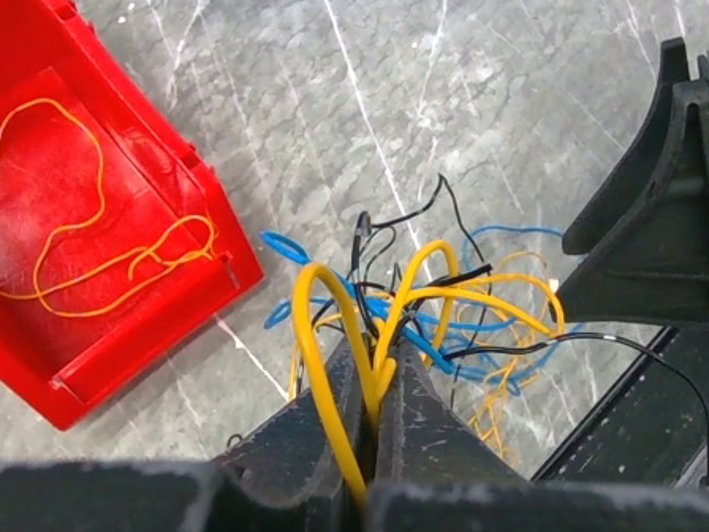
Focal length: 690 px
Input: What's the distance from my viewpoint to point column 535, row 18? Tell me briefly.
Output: The estimated depth of point column 535, row 18 from the camera is 480 millimeters.
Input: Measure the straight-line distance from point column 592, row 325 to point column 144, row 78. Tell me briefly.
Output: The straight-line distance between point column 592, row 325 and point column 144, row 78 is 311 millimeters.
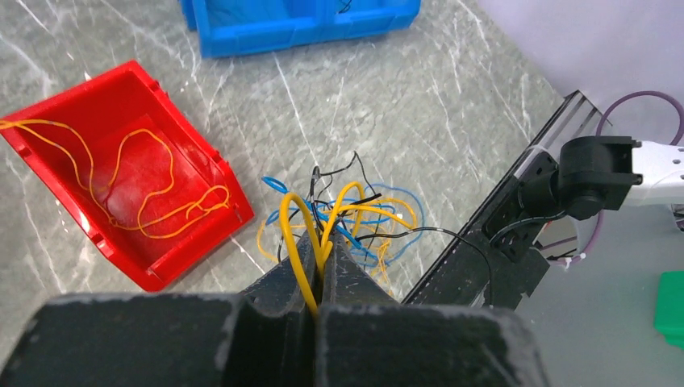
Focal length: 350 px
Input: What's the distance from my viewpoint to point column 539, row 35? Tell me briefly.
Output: The estimated depth of point column 539, row 35 from the camera is 636 millimeters.
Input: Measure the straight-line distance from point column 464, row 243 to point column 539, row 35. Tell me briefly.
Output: The straight-line distance between point column 464, row 243 and point column 539, row 35 is 446 millimeters.
